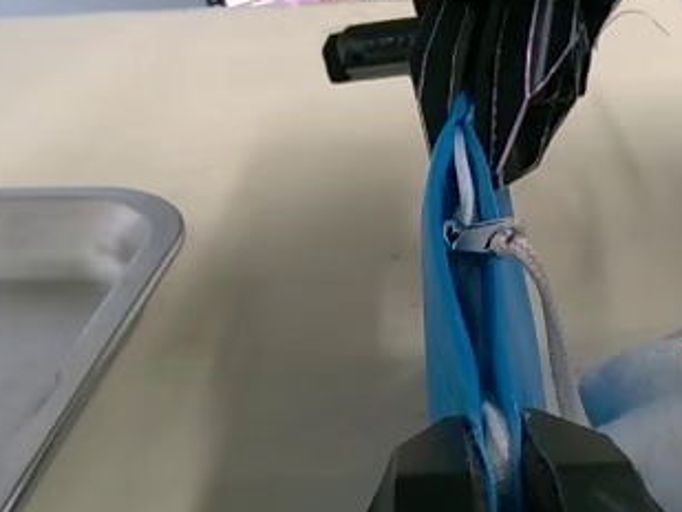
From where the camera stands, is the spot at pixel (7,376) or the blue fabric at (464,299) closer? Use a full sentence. Of the spot at pixel (7,376) and the blue fabric at (464,299), the one in front from the camera's view is the blue fabric at (464,299).
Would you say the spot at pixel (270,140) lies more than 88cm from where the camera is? no
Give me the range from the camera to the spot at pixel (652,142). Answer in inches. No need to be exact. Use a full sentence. The z-distance from the camera to the spot at pixel (652,142) is 15in.
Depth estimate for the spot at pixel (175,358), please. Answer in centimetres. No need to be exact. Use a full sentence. Relative to the camera, the spot at pixel (175,358) sits at a depth of 26cm.
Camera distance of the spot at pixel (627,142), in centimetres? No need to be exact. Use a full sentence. The distance from the camera to the spot at pixel (627,142) is 38cm.
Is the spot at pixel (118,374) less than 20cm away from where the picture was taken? no
